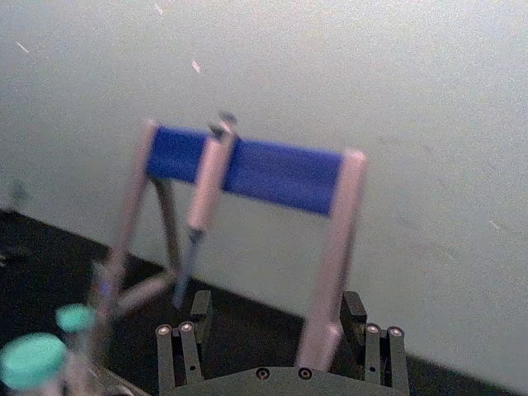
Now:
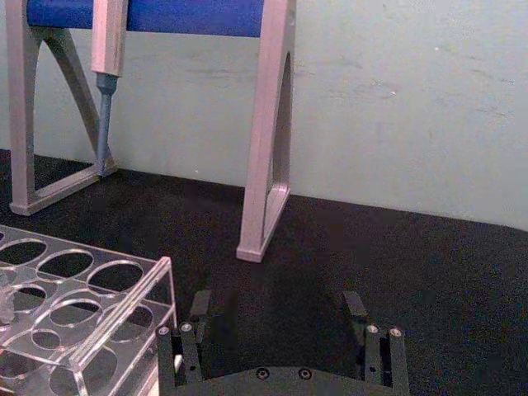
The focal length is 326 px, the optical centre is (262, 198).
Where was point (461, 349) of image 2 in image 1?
out of view
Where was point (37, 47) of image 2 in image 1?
[146, 185]
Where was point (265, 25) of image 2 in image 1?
[335, 210]
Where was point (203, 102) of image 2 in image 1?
[269, 234]
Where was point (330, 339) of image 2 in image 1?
out of view
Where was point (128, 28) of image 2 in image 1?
[222, 189]
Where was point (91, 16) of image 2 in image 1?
[193, 176]
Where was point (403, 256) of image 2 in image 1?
out of view
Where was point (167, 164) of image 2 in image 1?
[229, 280]
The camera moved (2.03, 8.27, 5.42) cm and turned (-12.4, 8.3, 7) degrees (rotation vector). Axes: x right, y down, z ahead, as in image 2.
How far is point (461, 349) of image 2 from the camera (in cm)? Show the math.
Match in image 1: out of view, so can't triangulate
Depth ≈ 23.9 cm
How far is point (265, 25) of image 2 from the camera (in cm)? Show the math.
Match in image 1: (335, 210)
Lens distortion: small
With the camera's turn undone = (335, 210) rotated by (12.4, -8.3, -7) degrees = (284, 133)
Disparity in y = 133 - 25 = 108 px
Pixels from centre = 133 - 198 = -65 px
Depth = (focal length · move down - pixels from centre · move ahead) / disparity = (326 · 8.27 - (-65) · 5.42) / 108 = (2696.02 - (-352.3)) / 108 = 3048.32 / 108 = 28.2 cm
